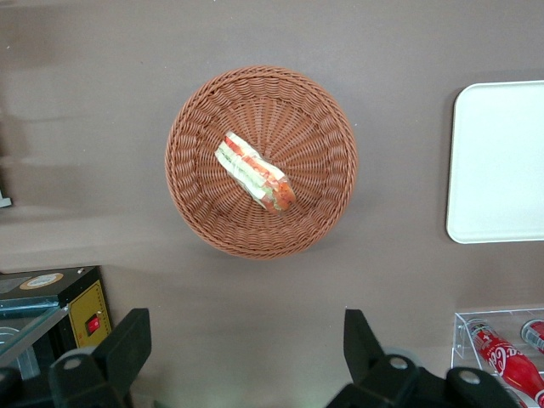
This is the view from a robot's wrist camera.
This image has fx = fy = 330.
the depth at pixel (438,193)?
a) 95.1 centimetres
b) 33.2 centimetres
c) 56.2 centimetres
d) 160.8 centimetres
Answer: c
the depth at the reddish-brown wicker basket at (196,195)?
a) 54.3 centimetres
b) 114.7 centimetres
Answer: a
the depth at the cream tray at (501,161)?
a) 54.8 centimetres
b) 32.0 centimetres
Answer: a
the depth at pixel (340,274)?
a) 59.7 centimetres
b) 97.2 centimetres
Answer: a
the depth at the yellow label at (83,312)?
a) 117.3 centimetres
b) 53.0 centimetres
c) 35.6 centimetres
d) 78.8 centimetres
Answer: b
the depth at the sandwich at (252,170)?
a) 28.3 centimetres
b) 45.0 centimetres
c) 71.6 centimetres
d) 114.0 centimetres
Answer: b
